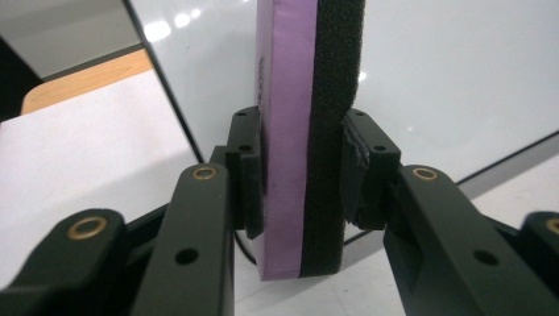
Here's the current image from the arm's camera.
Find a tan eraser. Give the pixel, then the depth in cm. I can't answer that: there isn't a tan eraser in the photo.
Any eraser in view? yes
